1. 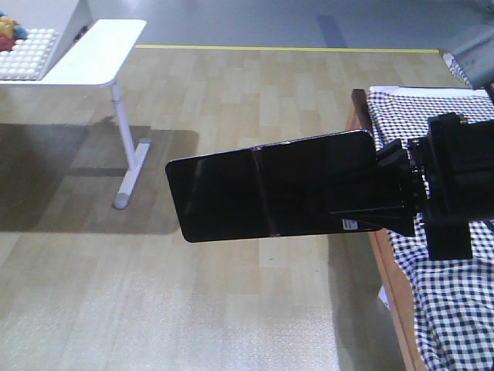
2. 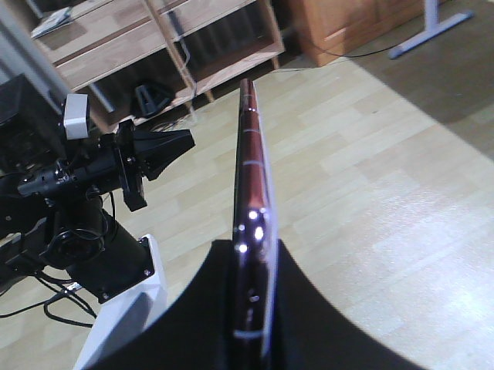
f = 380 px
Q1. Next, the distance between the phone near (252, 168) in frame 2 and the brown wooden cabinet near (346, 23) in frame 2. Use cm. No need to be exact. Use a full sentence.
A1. The Euclidean distance from the phone near (252, 168) in frame 2 to the brown wooden cabinet near (346, 23) in frame 2 measures 221 cm.

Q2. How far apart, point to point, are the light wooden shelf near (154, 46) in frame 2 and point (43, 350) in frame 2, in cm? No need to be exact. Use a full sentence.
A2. The light wooden shelf near (154, 46) in frame 2 and point (43, 350) in frame 2 are 152 cm apart.

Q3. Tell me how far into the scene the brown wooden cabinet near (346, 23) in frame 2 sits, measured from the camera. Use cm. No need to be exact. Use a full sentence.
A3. The range from the camera to the brown wooden cabinet near (346, 23) in frame 2 is 210 cm.

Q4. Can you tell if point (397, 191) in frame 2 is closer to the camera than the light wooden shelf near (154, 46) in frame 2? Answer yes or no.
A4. Yes

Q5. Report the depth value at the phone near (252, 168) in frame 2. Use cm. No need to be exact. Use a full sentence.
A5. Looking through the camera, the phone near (252, 168) in frame 2 is about 11 cm away.

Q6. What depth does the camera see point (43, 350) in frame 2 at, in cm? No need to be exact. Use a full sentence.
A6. Point (43, 350) in frame 2 sits 154 cm from the camera.

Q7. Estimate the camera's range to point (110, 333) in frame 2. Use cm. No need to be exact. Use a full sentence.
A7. Point (110, 333) in frame 2 sits 53 cm from the camera.

